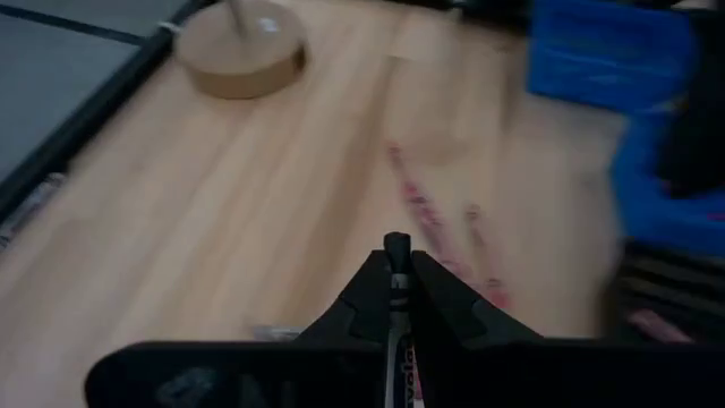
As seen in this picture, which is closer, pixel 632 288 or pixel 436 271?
pixel 436 271

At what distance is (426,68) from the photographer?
0.425 meters

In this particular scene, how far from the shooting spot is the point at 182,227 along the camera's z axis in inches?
12.10

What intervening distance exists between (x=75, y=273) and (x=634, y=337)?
42.7 cm

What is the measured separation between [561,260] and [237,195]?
281 millimetres

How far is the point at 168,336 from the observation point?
0.854 ft

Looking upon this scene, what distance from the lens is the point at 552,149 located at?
1.193ft

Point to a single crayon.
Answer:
(398, 266)

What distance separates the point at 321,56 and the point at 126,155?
0.236 meters

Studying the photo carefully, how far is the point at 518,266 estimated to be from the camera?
295mm

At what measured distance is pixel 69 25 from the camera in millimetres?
1846

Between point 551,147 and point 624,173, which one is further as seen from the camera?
point 551,147

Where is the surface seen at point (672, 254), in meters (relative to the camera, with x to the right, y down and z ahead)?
(0.207, 0.032, 0.245)

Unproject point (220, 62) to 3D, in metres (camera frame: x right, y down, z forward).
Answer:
(-0.148, -0.148, 0.374)

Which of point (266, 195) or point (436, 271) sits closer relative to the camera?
point (436, 271)

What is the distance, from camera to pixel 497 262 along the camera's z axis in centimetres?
29.7

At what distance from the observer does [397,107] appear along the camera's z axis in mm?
391

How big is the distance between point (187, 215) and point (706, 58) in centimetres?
34.8
